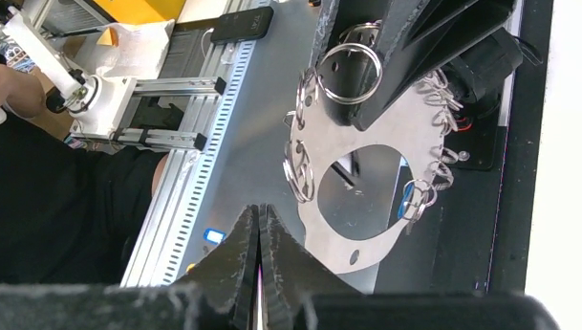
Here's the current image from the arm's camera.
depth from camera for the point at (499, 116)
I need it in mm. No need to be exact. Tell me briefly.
The camera is 561 millimeters from the point at (499, 116).
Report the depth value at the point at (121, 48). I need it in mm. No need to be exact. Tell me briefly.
Depth: 2517 millimeters.
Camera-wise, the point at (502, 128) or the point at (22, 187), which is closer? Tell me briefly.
The point at (502, 128) is closest.
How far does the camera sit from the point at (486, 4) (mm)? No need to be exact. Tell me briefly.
172 millimeters.
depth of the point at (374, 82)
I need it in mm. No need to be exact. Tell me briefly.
Somewhere near 162 millimeters.
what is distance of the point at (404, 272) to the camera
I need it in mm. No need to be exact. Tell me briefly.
The camera is 537 millimeters from the point at (404, 272).
